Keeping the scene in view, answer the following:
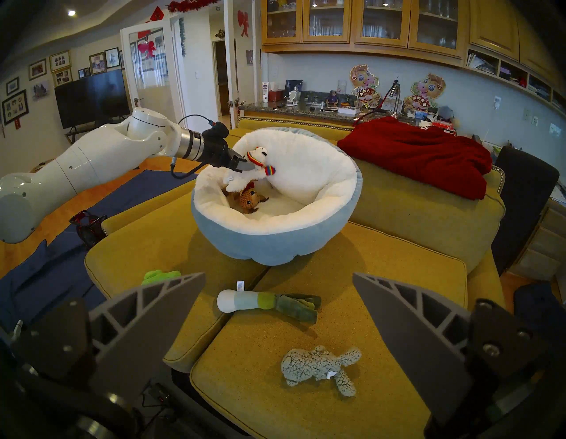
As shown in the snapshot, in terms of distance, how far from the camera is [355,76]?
72.86 inches

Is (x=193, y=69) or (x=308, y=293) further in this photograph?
(x=193, y=69)

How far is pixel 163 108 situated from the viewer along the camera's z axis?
3.251m

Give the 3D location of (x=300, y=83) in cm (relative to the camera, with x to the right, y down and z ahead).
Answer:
(21.7, -135.6, 206.7)

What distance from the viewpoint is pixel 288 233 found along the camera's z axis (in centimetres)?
47.2

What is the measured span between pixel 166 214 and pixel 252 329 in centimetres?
59.1

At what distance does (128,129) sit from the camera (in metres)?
0.411

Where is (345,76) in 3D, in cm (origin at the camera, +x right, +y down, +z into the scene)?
(62.4, -133.6, 190.2)

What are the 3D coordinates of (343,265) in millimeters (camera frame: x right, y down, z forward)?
(187, 139, 617)

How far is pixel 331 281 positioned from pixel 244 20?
238.5cm

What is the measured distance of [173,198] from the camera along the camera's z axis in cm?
103.2

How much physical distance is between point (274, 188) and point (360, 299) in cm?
41.9

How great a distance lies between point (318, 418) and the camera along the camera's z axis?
333mm

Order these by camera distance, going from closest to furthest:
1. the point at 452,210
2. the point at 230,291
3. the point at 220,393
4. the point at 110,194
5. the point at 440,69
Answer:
the point at 220,393 < the point at 230,291 < the point at 452,210 < the point at 440,69 < the point at 110,194

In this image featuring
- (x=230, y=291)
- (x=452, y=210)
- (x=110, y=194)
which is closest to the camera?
(x=230, y=291)

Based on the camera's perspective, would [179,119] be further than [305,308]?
Yes

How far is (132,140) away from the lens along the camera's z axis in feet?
1.288

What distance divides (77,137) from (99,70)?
1363 mm

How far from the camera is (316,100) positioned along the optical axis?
2.081 meters

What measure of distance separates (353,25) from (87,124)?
179.19 inches

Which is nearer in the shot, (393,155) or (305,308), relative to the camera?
(305,308)

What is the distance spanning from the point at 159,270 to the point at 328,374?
1.698 feet

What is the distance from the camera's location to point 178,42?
2.728 meters
